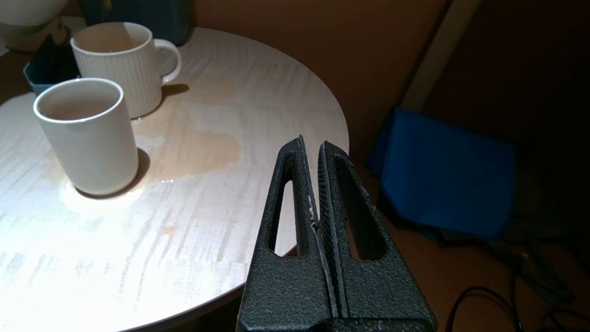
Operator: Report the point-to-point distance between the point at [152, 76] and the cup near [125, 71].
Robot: roughly 3.9 centimetres
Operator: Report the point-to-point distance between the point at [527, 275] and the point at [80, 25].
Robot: roughly 97.5 centimetres
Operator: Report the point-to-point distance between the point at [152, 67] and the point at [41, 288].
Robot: roughly 27.6 centimetres
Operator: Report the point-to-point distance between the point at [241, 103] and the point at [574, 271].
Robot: roughly 74.9 centimetres
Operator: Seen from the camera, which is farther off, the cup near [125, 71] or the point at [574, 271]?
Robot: The point at [574, 271] is further.
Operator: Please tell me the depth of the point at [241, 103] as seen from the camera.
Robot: Roughly 50.2 centimetres from the viewpoint.
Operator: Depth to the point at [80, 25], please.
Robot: 63.6 centimetres from the camera.
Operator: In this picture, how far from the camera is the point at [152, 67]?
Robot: The point at [152, 67] sits about 43.6 centimetres away.
